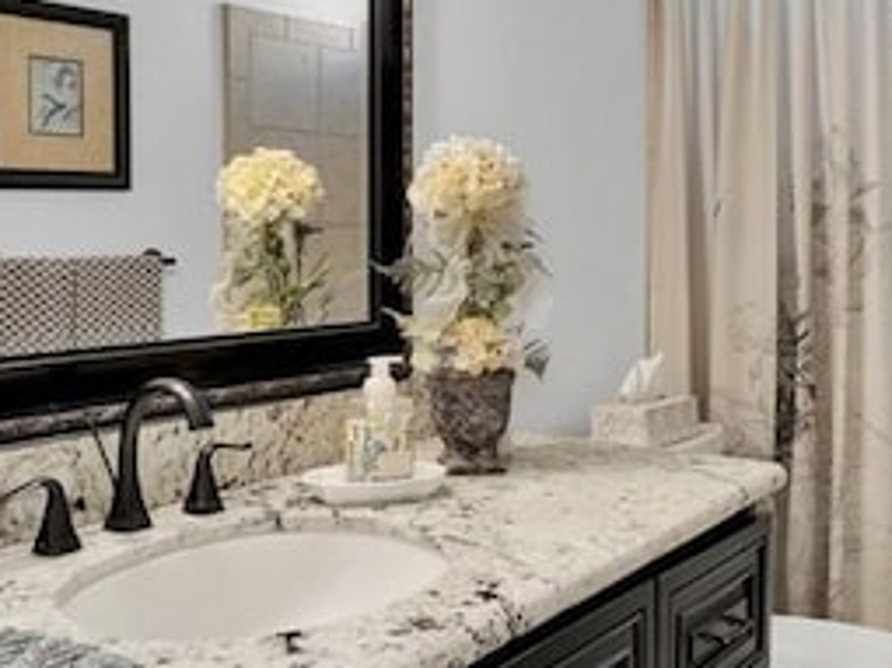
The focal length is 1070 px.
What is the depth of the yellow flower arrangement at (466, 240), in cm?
159.1
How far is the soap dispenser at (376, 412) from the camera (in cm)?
143.2
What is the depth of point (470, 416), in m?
1.564
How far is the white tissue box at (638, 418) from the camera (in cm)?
212.5
